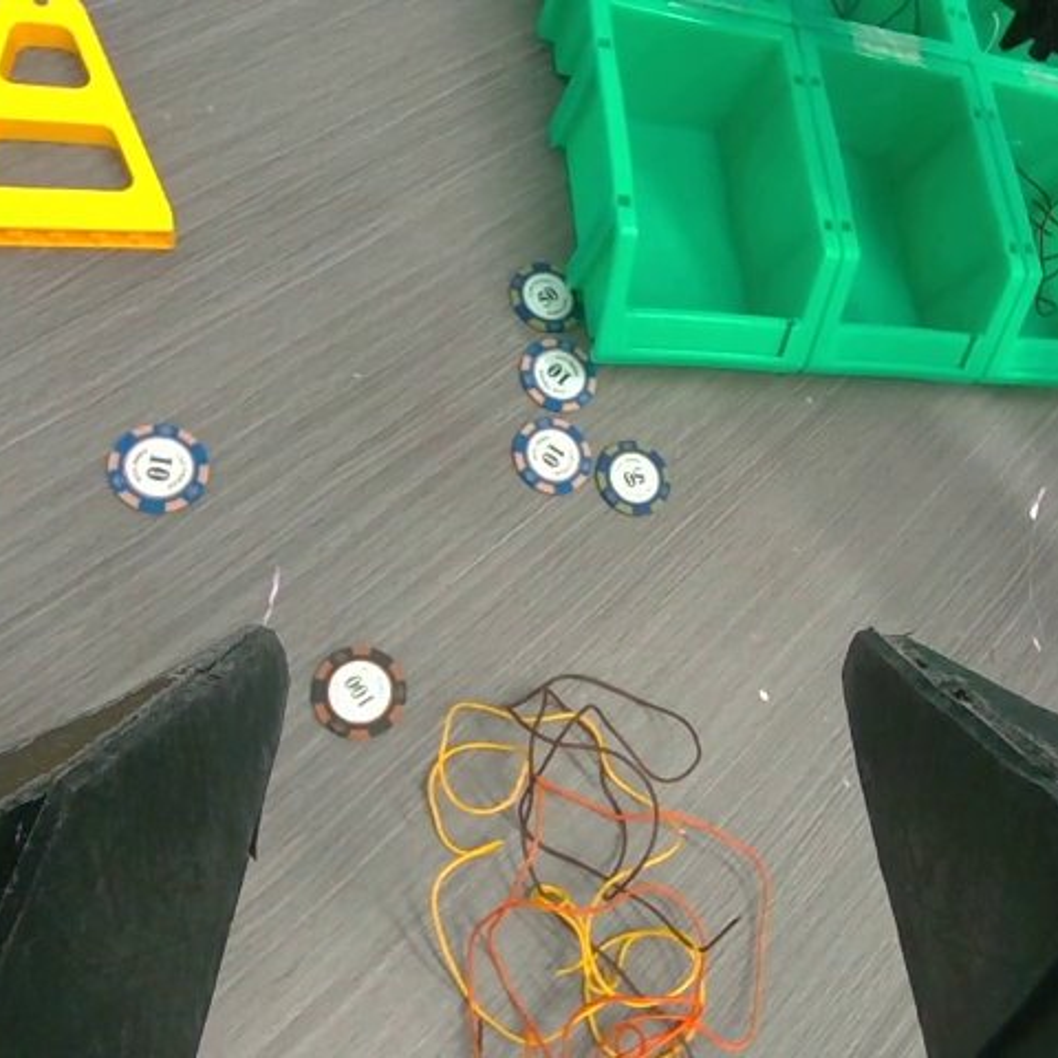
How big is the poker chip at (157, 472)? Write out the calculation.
Physical span ≈ 4.0 cm
Endpoints: (157, 424), (157, 514)
Span in the image = 514 - 424 = 90 px
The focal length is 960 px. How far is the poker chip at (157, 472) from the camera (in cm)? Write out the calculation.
Depth = focal length * physical span / span in the image = 960 * 4.0 / 90 = 42.7 cm
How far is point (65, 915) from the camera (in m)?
0.083
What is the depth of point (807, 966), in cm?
44.9
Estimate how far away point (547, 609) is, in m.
0.455
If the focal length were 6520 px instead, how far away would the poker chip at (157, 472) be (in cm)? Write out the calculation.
Depth = focal length * physical span / span in the image = 6520 * 4.0 / 90 = 289.8 cm
